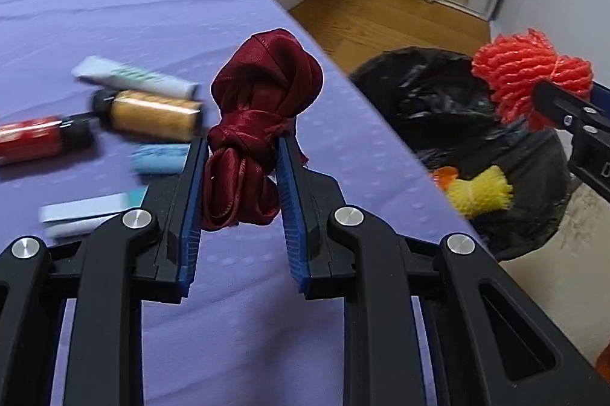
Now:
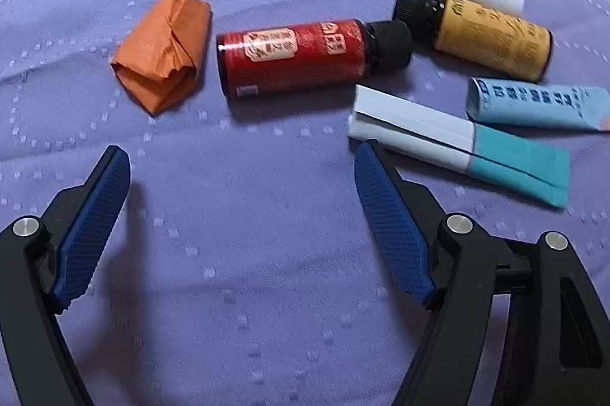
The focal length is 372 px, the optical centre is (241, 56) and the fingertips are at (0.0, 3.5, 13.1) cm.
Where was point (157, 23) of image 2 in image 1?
out of view
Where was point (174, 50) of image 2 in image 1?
out of view
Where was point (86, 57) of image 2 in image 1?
out of view
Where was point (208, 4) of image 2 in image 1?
out of view
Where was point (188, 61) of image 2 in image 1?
out of view
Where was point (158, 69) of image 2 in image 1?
out of view
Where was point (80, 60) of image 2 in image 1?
out of view
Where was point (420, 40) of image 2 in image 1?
[105, 124]
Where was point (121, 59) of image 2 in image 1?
out of view
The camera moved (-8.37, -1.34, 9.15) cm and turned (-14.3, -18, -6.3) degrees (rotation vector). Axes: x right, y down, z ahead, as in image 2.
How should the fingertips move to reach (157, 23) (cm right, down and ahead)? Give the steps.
Same point in image 1: out of view, so can't triangulate
Depth by eye ≈ 14.9 cm
Right of the camera = (x − centre x) × depth / focal length = (157 − 241) × 14.9 / 372 = -3.4 cm
Down from the camera = (y − centre y) × depth / focal length = (23 − 56) × 14.9 / 372 = -1.3 cm
Offset = (right, down, depth) − fingertips = (-3.4, -1.3, 14.9) − (0.0, 3.5, 13.1) = (-3.4, -4.8, 1.8) cm
Between the fingers? no
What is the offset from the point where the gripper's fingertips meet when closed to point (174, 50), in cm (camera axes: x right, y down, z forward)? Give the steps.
Same point in image 1: out of view, so can't triangulate
Depth by eye ≈ 14.1 cm
Right of the camera = (x − centre x) × depth / focal length = (174 − 241) × 14.1 / 372 = -2.5 cm
Down from the camera = (y − centre y) × depth / focal length = (50 − 56) × 14.1 / 372 = -0.2 cm
Offset = (right, down, depth) − fingertips = (-2.5, -0.2, 14.1) − (0.0, 3.5, 13.1) = (-2.5, -3.7, 1.0) cm
Between the fingers? no
